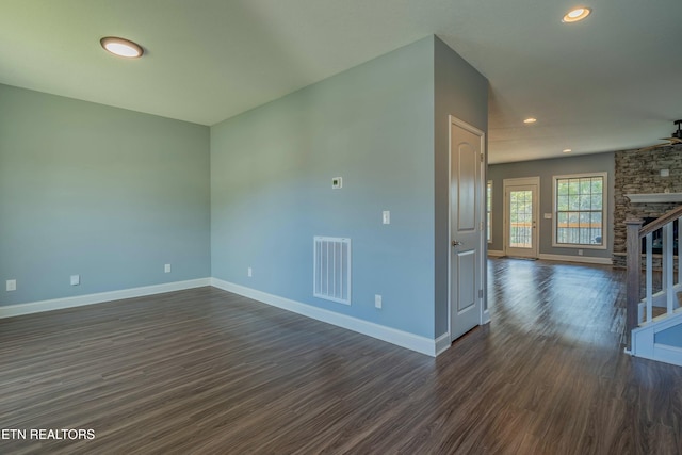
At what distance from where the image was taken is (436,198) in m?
2.81

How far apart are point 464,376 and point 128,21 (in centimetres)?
383

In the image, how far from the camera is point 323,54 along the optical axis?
310 centimetres

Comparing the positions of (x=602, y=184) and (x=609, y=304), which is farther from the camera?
(x=602, y=184)

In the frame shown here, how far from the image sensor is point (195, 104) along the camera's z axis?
15.0ft

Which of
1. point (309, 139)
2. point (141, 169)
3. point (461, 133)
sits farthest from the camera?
point (141, 169)

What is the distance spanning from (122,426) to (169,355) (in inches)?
40.0

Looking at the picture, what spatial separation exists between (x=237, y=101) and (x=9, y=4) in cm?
231

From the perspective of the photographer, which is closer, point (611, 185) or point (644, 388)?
point (644, 388)

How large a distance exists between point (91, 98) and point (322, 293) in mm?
4076

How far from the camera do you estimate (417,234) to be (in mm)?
2904

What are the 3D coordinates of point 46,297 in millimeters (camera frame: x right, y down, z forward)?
(-3842, 917, 4227)

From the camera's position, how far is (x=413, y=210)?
9.59 feet

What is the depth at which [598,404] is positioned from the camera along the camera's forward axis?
2.11 metres

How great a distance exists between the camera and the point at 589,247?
26.7 ft

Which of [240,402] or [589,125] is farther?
[589,125]

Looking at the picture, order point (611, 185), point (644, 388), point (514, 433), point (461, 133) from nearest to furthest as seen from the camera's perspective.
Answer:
point (514, 433), point (644, 388), point (461, 133), point (611, 185)

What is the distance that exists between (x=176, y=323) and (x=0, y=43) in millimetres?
3123

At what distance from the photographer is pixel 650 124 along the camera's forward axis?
214 inches

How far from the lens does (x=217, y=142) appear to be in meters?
5.56

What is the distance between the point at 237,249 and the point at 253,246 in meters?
0.50

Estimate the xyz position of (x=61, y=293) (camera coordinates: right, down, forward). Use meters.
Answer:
(-3.74, 0.88, 4.33)

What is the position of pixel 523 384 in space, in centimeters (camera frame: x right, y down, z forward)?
(134, 115, 238)
